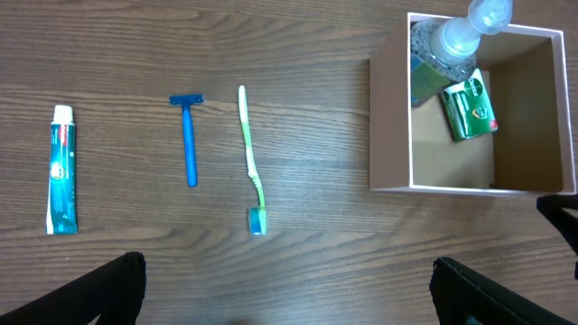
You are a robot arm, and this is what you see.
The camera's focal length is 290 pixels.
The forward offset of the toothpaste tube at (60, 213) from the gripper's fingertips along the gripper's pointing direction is 19.8 centimetres.
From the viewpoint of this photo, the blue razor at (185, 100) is 36.4 centimetres away.
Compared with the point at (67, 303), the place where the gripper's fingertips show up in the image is higher.
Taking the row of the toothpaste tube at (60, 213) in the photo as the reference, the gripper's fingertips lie below it.
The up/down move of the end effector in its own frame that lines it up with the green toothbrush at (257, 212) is 13.7 centimetres down.
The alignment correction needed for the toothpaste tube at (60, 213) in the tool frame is 25.8 centimetres left and 12.3 centimetres down.
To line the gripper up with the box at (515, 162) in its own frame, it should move 29.4 centimetres right and 9.3 centimetres down.
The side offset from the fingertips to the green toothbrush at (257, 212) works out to 3.8 centimetres left.
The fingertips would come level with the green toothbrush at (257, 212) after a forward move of 22.0 centimetres.
